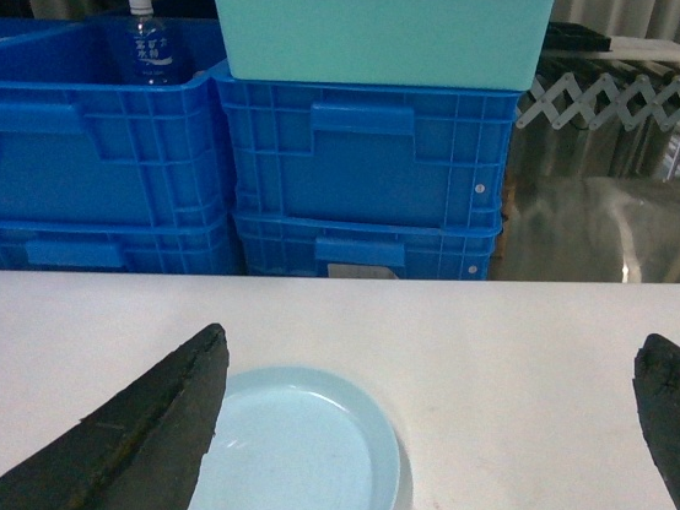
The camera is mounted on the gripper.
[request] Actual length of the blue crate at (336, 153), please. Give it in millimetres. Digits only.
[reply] 292
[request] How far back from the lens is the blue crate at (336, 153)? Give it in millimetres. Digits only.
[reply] 523
